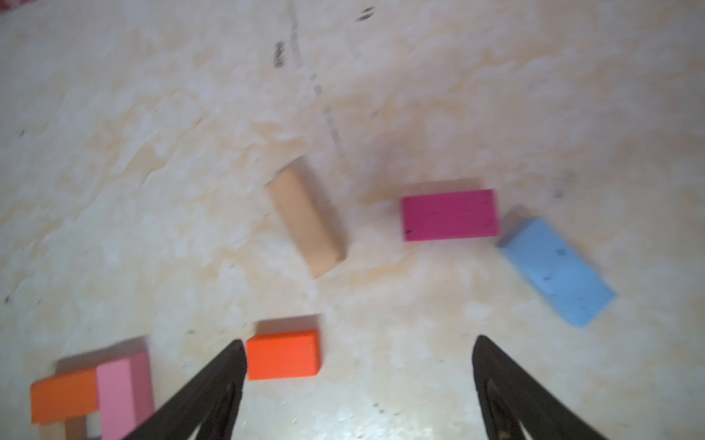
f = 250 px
<question>Need to know the nearer one: the spot at pixel x=499, y=407 or the small orange block at x=282, y=354.</question>
<answer>the spot at pixel x=499, y=407</answer>
<question>Which of the two, the spot at pixel x=526, y=175 or the spot at pixel x=201, y=213, is further from the camera?</question>
<answer>the spot at pixel x=201, y=213</answer>
<question>What's the z-distance of the pink block at x=114, y=396 from the camera? Round it.</question>
<answer>about 18 cm</answer>
<question>i need the depth for the spot at pixel x=260, y=112
Round it.</question>
<answer>about 21 cm</answer>
<question>how far away is the spot at pixel x=439, y=271 from the camera in this shot
Round it.</question>
<answer>about 17 cm</answer>
